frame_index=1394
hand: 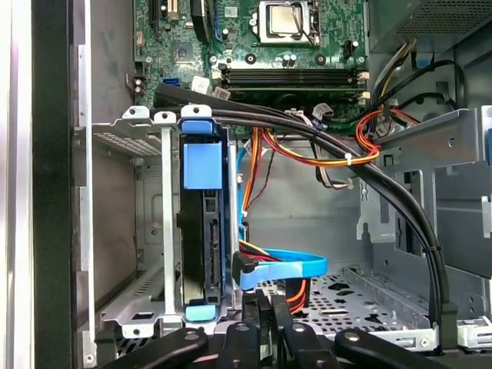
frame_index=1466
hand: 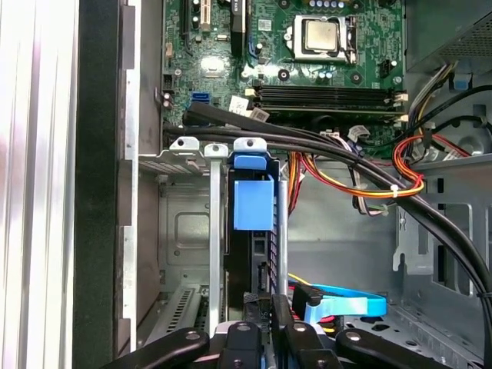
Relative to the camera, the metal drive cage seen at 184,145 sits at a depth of 15.8 centimeters.
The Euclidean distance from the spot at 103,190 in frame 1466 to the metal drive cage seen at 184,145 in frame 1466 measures 4.5 centimeters.
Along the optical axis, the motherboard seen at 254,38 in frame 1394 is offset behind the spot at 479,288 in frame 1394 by 13.5 centimeters.
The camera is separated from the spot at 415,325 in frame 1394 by 19.1 centimeters.
